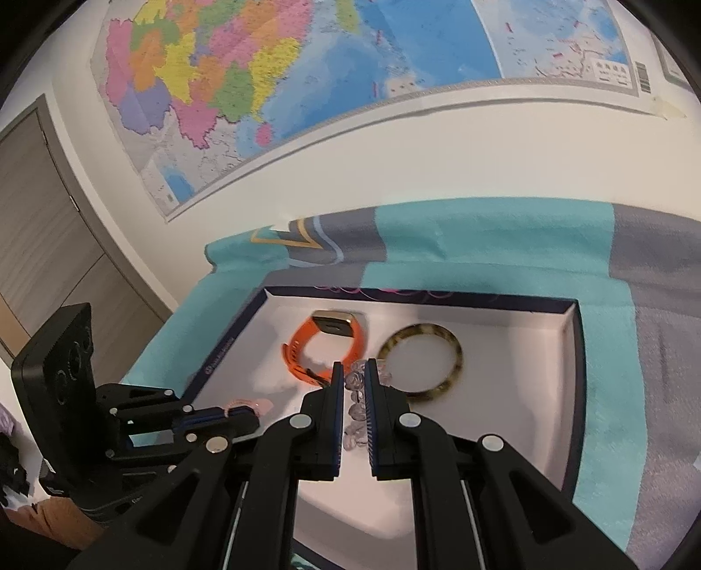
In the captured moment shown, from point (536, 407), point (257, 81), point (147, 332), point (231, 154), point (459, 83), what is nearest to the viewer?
point (536, 407)

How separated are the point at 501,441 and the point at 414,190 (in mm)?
253

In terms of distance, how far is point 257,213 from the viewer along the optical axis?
0.40 m

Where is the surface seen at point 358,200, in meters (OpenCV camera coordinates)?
(0.008, -0.122, 0.301)

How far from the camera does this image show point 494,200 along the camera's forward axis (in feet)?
0.71

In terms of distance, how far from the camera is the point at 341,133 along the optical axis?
243mm

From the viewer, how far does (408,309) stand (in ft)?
0.68

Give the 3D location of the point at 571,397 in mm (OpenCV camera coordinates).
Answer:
(124, 53, 107)

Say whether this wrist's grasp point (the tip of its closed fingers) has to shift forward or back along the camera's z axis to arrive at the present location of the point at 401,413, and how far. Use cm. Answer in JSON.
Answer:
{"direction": "back", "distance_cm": 4.3}

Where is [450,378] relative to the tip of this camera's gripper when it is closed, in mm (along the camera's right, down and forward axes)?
(61, 10, 27)

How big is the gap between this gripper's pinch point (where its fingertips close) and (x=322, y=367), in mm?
92

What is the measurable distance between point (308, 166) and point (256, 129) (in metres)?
0.09

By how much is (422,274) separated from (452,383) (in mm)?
127

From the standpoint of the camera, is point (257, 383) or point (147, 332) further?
point (147, 332)

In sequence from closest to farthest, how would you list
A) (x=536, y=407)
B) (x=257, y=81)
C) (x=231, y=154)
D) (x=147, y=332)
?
(x=536, y=407) < (x=257, y=81) < (x=231, y=154) < (x=147, y=332)

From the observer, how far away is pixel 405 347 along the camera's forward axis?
0.20 metres

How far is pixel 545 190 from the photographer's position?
0.605 ft

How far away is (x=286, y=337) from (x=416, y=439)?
0.21 meters

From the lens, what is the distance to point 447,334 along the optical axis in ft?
0.59

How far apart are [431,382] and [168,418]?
0.615 feet

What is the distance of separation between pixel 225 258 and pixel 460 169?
0.46 metres

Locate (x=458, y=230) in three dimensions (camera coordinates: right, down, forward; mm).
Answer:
(105, -72, 244)

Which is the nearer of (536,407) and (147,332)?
(536,407)

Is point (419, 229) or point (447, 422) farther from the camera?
point (419, 229)

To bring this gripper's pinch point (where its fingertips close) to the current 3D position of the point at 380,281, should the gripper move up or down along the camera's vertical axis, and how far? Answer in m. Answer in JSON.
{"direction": "up", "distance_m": 0.058}

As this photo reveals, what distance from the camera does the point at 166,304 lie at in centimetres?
120.4

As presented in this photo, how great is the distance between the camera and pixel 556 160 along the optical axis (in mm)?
159
